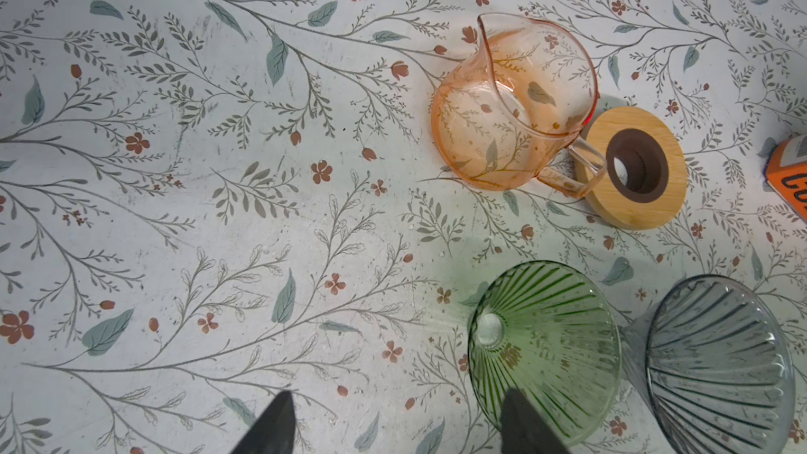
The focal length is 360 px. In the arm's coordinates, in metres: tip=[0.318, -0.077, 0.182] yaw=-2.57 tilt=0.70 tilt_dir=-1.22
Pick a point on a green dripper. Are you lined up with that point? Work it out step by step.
Green dripper: at (545, 352)
Where the gripper would land if lowered vertically: (349, 337)
Offset right in the picture ~ 0.131 m
Offset up in the picture ~ -0.008 m
Picture right, in the arm's axes = (cos(yaw), sin(yaw)) = (cos(-2.57), sin(-2.57)) = (-0.841, -0.541)
Picture up, in the arm's axes = (-sin(yaw), cos(yaw)) = (0.541, -0.841)
Move = offset right * picture right + offset up * picture up = 0.131 * (-0.841, -0.541) + (-0.008) * (0.541, -0.841) = (-0.114, -0.064) m
Target = tip + move = (0.318, -0.077) + (-0.114, -0.064) = (0.204, -0.141) m
Length of the move = sqrt((-0.114)**2 + (-0.064)**2) = 0.131 m
Lined up (within 0.02 m)? 0.131 >= 0.02, so no
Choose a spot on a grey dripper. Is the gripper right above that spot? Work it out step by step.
Grey dripper: at (717, 373)
Where the gripper would land if lowered vertically: (349, 337)
Offset right in the picture ~ 0.254 m
Offset up in the picture ~ -0.024 m
Picture right, in the arm's axes = (cos(yaw), sin(yaw)) = (cos(-2.57), sin(-2.57)) = (-0.841, -0.541)
Picture up, in the arm's axes = (-sin(yaw), cos(yaw)) = (0.541, -0.841)
Move = offset right * picture right + offset up * picture up = 0.254 * (-0.841, -0.541) + (-0.024) * (0.541, -0.841) = (-0.227, -0.117) m
Target = tip + move = (0.318, -0.077) + (-0.227, -0.117) = (0.091, -0.194) m
Length of the move = sqrt((-0.227)**2 + (-0.117)**2) = 0.255 m
Lined up (within 0.02 m)? 0.255 >= 0.02, so no
